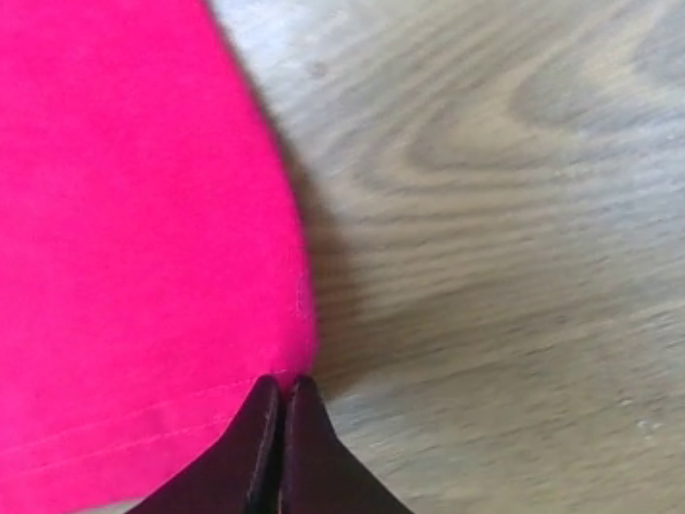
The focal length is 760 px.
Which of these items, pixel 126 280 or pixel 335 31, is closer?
pixel 335 31

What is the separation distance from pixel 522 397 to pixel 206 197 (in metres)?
0.08

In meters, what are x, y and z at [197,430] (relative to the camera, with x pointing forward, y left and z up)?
(0.170, 0.033, -0.040)

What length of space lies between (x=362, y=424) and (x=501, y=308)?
1.58 inches

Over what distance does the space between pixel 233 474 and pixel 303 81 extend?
7.8 cm

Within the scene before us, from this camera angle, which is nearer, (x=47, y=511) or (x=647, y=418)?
(x=647, y=418)

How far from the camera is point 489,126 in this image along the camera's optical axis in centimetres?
13.9

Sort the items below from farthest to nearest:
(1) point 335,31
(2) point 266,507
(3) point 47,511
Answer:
(3) point 47,511
(1) point 335,31
(2) point 266,507

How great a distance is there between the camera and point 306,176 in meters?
0.15

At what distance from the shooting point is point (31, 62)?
0.497 feet

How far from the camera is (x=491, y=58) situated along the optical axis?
13.6 cm

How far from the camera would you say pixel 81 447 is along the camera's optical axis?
179 mm

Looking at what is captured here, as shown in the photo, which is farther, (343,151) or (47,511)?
(47,511)

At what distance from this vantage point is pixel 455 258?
0.15m

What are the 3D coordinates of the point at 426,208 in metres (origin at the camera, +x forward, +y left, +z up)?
(0.146, -0.016, 0.009)

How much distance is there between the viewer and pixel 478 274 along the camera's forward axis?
14.8 centimetres

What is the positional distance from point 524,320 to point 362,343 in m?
0.03

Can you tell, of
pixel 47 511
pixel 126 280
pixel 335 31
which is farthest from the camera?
pixel 47 511

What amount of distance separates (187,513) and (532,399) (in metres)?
0.09

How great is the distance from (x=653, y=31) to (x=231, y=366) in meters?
0.10

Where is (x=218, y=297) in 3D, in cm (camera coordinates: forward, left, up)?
(15.9, 2.6, -0.9)

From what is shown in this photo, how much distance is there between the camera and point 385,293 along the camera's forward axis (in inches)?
6.03

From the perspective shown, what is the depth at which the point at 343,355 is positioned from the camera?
0.16 metres
